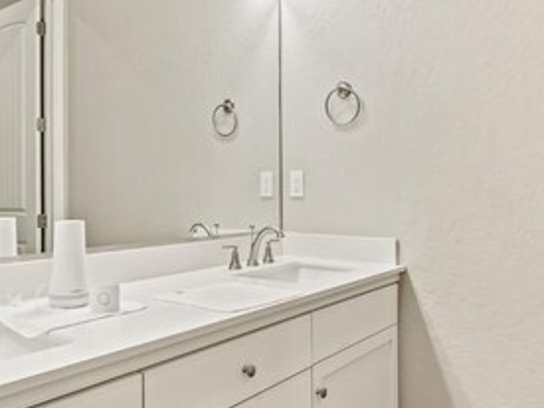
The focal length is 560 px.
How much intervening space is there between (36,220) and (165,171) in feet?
1.64

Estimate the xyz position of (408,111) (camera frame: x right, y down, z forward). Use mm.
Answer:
(472, -323, 1977)

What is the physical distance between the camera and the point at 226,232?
2090 mm

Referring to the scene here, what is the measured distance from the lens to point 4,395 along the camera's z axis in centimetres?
79

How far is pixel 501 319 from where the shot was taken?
71.8 inches

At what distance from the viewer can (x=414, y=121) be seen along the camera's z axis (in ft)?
6.45

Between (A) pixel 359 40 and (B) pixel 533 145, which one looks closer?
(B) pixel 533 145

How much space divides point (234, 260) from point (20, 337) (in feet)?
3.12

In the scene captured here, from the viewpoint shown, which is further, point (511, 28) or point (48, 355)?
point (511, 28)

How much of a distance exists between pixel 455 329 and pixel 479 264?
236mm

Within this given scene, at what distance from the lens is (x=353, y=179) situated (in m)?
2.11

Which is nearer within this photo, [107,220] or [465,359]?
[107,220]

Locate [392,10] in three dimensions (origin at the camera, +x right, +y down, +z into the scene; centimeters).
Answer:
(42, -68, 199)

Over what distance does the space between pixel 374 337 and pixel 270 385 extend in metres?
0.60

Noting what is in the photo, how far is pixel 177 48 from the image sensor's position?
186 centimetres

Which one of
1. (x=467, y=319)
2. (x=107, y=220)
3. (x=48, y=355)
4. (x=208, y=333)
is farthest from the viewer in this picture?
(x=467, y=319)

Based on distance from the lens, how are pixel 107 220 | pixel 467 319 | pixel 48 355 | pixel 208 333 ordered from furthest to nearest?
pixel 467 319
pixel 107 220
pixel 208 333
pixel 48 355

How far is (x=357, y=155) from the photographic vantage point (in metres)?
2.10

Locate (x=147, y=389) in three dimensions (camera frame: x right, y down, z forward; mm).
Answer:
(-227, 333, 1020)

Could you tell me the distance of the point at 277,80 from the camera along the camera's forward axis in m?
2.28

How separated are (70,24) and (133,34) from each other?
0.24 metres

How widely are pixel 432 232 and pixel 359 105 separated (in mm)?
530

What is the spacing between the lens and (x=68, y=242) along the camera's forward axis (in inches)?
50.9
